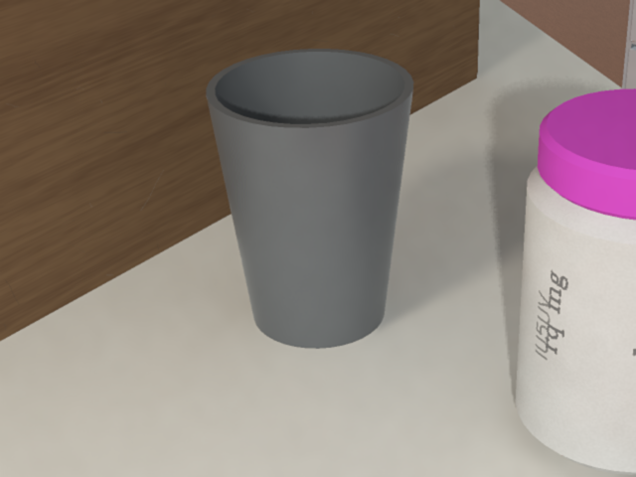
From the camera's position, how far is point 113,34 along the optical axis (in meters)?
0.45

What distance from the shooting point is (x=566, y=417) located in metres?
0.37

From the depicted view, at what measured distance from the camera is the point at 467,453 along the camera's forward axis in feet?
1.27

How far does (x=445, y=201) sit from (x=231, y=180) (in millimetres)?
148

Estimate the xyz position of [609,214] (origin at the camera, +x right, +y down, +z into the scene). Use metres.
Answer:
(0.079, -0.007, 0.333)

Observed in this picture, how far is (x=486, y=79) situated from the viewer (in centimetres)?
65.8

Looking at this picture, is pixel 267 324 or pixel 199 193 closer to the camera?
pixel 267 324

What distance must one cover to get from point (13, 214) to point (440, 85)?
27.0cm

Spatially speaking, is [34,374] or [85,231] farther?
[85,231]

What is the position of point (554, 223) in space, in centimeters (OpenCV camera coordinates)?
(6.6, -0.4, 34.4)

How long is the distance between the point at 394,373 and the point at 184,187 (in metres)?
0.13

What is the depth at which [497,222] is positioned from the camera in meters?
0.52

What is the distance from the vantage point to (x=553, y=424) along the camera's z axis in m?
0.37

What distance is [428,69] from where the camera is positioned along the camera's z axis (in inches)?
24.45

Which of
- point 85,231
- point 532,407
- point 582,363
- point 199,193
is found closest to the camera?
point 582,363

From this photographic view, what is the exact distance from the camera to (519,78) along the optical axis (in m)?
0.66

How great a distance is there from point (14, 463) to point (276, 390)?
90mm

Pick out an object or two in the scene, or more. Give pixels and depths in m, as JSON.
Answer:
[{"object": "cup", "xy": [313, 186], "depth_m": 0.400}]
